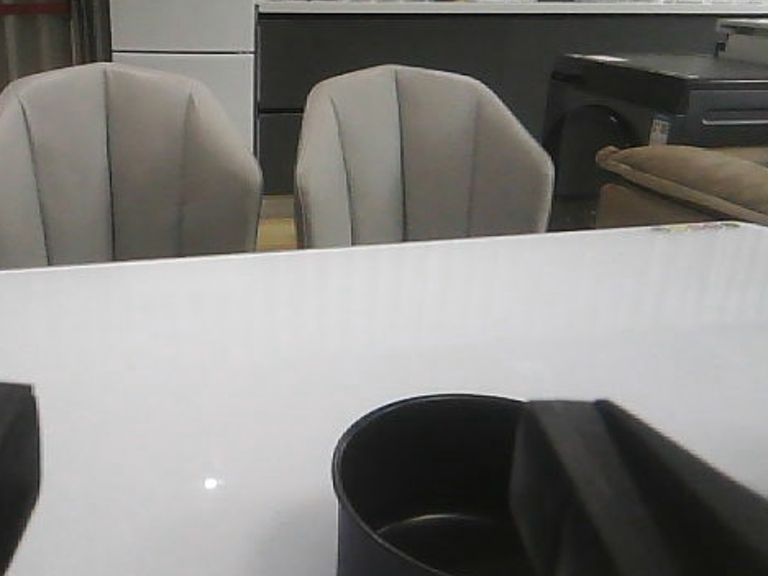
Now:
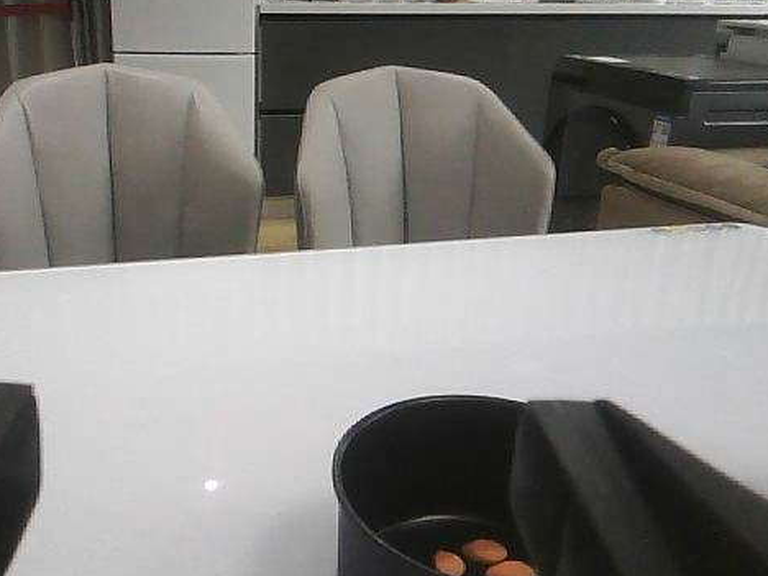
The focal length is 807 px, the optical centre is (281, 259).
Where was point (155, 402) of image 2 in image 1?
[154, 401]
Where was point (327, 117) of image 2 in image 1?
[326, 116]
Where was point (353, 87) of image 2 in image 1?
[352, 86]
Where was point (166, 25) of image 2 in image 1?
[165, 24]
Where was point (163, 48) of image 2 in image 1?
[162, 47]
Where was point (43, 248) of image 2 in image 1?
[42, 247]
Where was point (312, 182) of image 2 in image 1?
[311, 181]
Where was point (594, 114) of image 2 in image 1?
[593, 113]
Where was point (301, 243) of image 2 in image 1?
[300, 242]
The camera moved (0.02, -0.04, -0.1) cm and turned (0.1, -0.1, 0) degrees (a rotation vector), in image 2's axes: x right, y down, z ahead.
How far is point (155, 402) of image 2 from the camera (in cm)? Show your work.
In image 1: (154, 401)
Lens distortion: small
Without the rotation = (154, 401) rotated by (-0.1, 0.1, 0) degrees = (155, 402)
Shift in x = 155 - 155 = 0 px, too small to triangulate
Estimated depth ≈ 64.8 cm
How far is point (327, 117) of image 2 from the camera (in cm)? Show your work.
In image 1: (326, 116)
Lens distortion: small
Without the rotation = (326, 116) rotated by (-0.1, 0.1, 0) degrees = (327, 117)
Shift in x = 327 - 327 = 0 px, too small to triangulate
Estimated depth ≈ 133.2 cm
